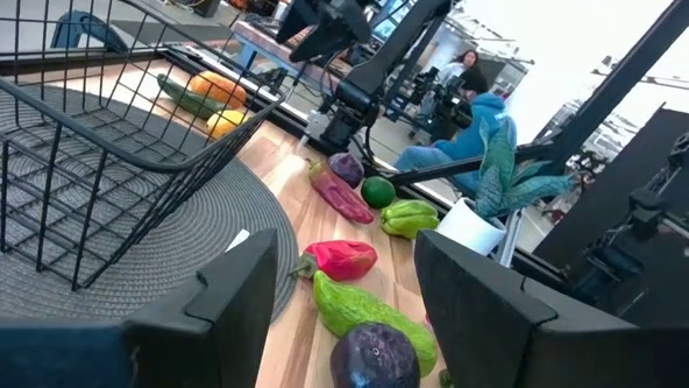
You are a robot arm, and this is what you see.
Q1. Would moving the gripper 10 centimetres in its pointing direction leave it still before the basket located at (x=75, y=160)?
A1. Yep

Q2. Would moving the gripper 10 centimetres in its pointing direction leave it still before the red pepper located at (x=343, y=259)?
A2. Yep

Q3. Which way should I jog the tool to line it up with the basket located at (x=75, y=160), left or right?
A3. Left

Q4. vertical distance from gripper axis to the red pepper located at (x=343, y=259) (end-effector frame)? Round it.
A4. Down by 15 centimetres

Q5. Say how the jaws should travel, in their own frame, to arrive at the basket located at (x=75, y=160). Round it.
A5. Left by 23 centimetres / down by 4 centimetres / forward by 22 centimetres

